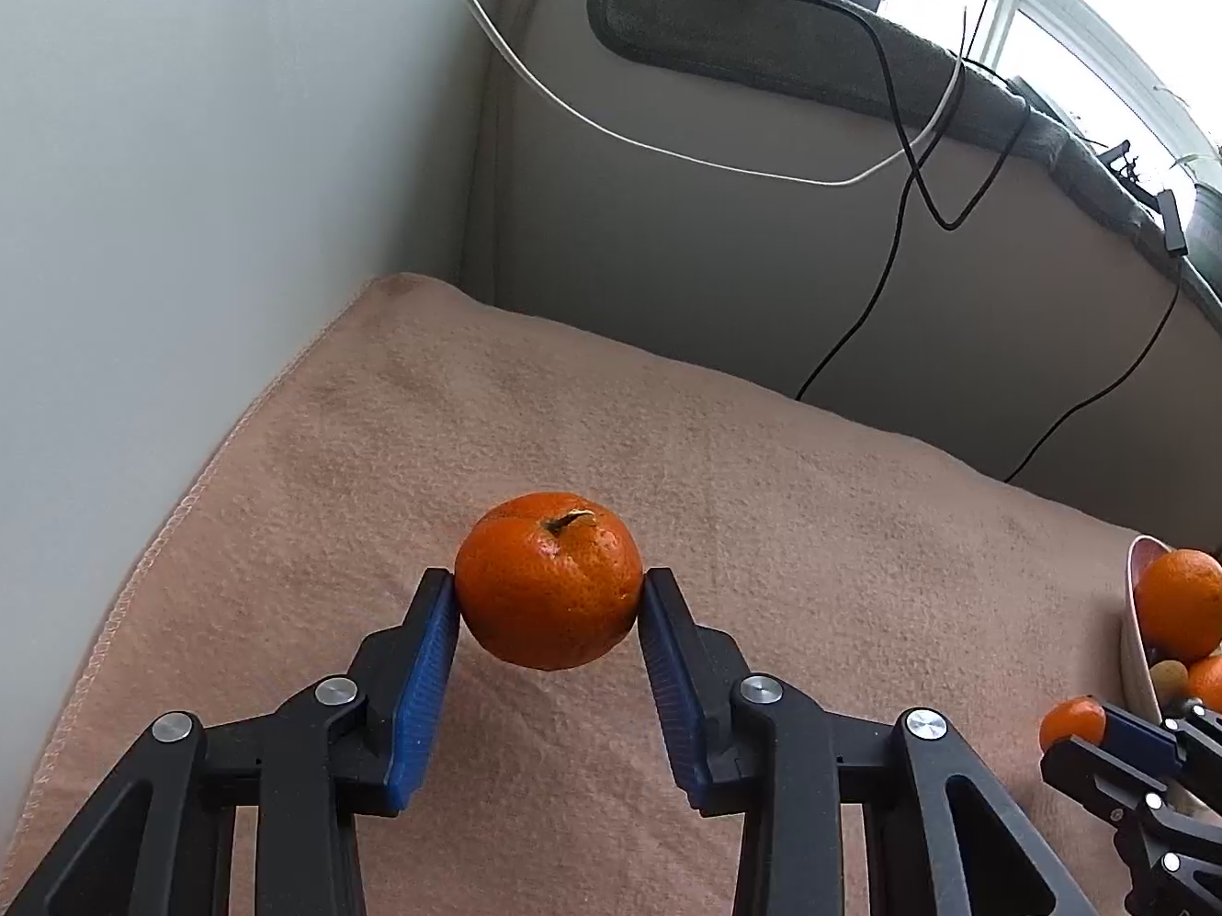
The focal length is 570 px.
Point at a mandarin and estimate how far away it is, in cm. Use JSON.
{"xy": [548, 579], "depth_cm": 10.4}
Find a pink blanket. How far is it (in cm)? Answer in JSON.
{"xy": [744, 490], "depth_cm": 19.8}
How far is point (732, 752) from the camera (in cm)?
7.0
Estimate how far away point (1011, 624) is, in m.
0.173
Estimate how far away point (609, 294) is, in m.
0.382
